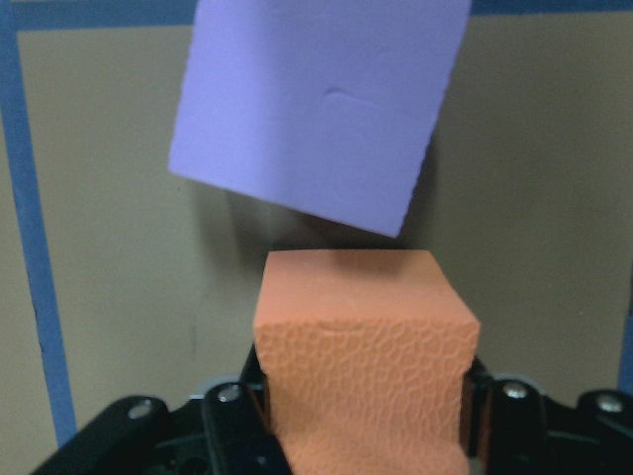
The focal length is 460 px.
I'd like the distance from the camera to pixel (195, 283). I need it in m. Around 0.185 m.
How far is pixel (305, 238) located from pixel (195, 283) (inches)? Around 1.9 in.
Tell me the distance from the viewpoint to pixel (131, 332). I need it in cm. Around 18.9 cm.
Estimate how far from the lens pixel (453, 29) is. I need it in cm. Around 10.2 cm.
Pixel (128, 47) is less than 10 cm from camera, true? No.
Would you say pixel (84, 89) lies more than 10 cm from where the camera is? Yes.
